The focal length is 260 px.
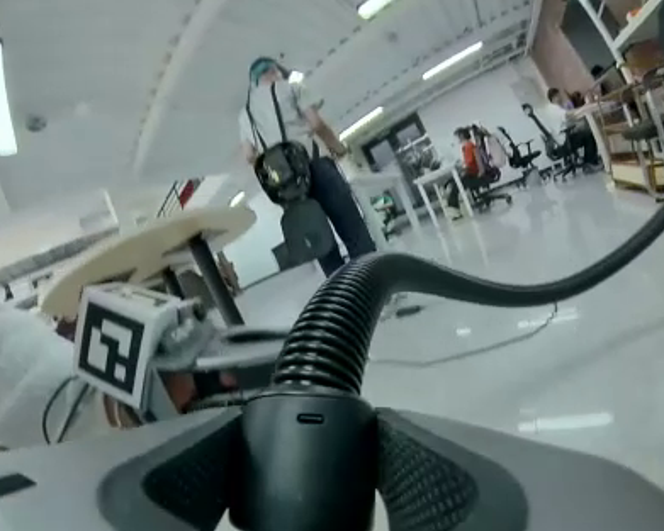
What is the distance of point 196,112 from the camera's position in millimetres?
3070

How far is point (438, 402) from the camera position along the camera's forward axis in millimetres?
601

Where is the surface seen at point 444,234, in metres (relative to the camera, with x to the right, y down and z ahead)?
(1.360, -0.378, 3.029)

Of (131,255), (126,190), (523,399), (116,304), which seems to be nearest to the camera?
(116,304)

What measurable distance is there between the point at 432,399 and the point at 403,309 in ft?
2.459

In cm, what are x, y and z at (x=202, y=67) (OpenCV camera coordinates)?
(-142.6, -234.8, 236.3)

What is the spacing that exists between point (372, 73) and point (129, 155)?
431.2 cm

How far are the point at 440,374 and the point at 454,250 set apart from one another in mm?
1647

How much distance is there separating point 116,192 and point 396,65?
5.396 meters

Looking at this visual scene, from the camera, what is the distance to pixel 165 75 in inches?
83.77

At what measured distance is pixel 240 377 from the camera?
6.20 inches

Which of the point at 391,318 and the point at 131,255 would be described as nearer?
the point at 131,255

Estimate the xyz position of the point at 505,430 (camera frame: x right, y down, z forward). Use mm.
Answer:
(374, 336, 432)

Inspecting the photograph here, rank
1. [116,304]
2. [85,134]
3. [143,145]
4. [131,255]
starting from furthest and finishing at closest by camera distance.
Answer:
[143,145], [85,134], [131,255], [116,304]

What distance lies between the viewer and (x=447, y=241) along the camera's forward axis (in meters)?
2.602

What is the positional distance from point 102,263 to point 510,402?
1147 mm

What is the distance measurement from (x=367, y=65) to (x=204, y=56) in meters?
2.767

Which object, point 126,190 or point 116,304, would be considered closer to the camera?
point 116,304

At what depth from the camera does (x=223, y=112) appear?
11.160ft

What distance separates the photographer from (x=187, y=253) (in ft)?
3.482

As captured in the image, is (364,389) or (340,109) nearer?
(364,389)

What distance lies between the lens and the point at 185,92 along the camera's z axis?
102.07 inches

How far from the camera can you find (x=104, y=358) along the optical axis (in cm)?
12.6
